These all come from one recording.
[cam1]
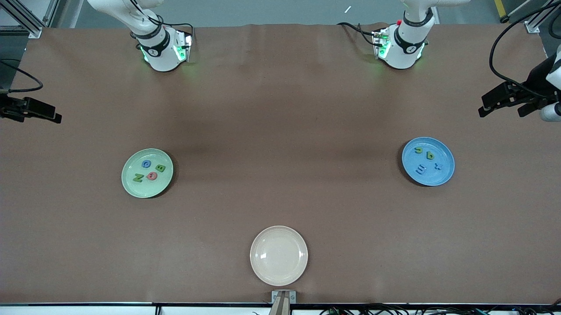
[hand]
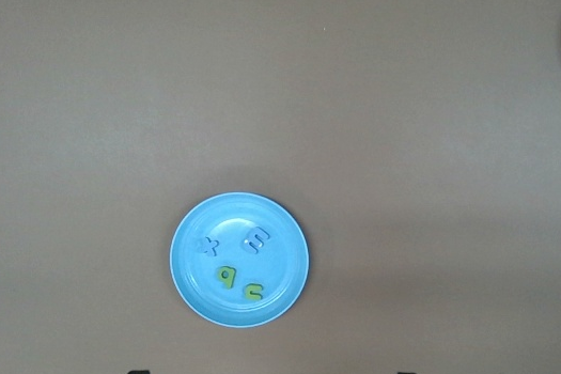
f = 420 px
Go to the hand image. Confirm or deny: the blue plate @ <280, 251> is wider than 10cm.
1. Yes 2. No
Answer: 1
